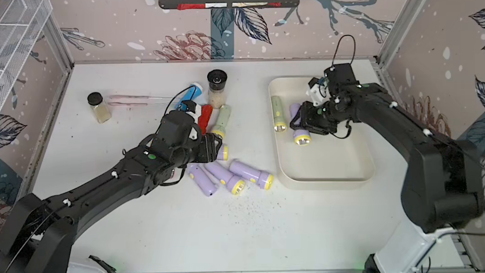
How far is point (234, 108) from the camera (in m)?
1.085
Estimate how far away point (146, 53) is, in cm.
125.9
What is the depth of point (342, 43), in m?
0.780
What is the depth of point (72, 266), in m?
0.531
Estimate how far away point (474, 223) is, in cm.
84.8
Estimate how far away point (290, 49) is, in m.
1.239
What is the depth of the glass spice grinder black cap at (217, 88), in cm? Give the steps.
Opposite edges: (217, 69), (217, 108)
True span ~ 13.0 cm
Apparent span = 108 - 69 = 39 px
Focal length ~ 330 px
Distance = focal length * true span / apparent span = 330 * 13.0 / 39 = 110.0 cm
